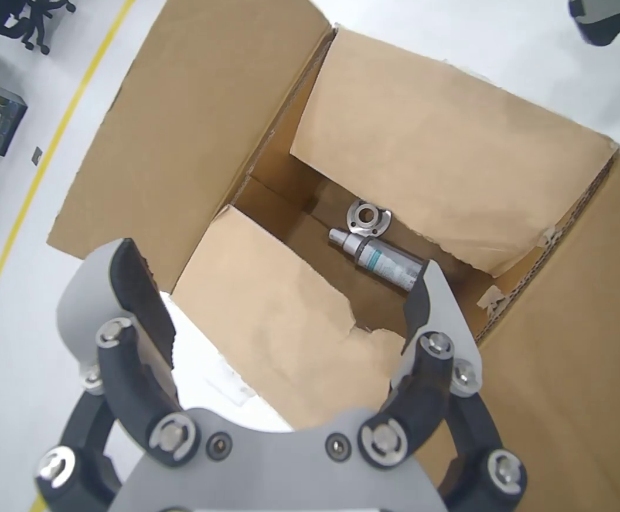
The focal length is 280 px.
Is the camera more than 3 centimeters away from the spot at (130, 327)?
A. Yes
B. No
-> A
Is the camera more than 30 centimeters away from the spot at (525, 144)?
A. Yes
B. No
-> B
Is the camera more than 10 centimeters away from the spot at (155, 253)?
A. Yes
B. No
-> A
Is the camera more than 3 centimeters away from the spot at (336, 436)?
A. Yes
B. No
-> A
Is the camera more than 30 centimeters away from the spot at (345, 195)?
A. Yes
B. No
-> A
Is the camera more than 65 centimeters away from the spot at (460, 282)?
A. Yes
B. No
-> B
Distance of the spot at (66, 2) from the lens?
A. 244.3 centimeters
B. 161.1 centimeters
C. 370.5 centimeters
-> B
